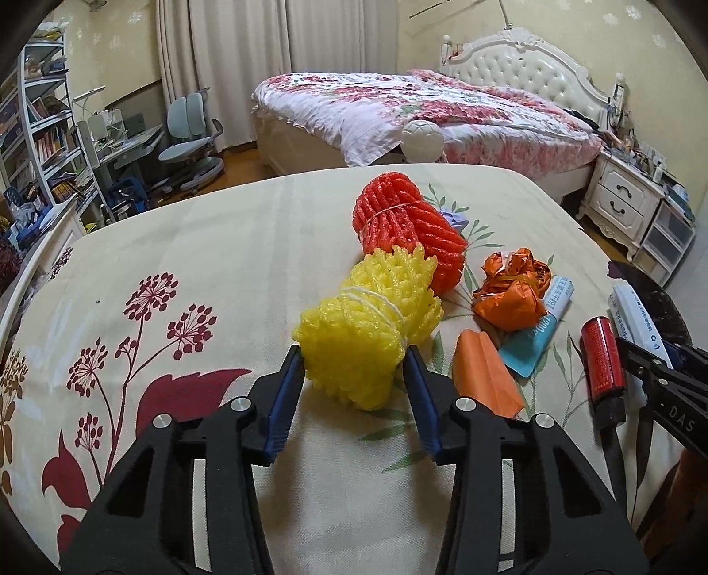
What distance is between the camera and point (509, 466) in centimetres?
9.2

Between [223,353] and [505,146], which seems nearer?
[223,353]

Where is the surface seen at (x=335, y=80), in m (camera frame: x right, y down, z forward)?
(-0.137, -1.447, 1.529)

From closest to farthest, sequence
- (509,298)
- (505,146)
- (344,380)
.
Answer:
(344,380) < (509,298) < (505,146)

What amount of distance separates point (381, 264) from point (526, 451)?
0.098 metres

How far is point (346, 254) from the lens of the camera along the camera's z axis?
196 millimetres

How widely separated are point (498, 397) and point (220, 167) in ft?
7.752

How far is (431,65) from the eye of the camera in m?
2.228

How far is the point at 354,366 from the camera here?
0.336 feet

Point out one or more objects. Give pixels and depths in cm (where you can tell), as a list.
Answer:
- crumpled orange bag [511,294]: 12.6 cm
- floral tablecloth [213,266]: 19.5 cm
- teal tube [542,336]: 13.0 cm
- red can [602,358]
- red foam net [407,230]

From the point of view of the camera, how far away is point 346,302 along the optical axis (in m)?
0.105

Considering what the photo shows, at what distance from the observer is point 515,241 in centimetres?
20.6

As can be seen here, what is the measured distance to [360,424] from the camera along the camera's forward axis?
114mm

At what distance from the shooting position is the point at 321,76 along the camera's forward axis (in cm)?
151.4

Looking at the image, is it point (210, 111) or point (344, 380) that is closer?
point (344, 380)

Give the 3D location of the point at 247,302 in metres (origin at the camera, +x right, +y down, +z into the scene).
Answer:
(-0.070, 0.011, 0.168)

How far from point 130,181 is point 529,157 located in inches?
85.32

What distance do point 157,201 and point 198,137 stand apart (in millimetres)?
632
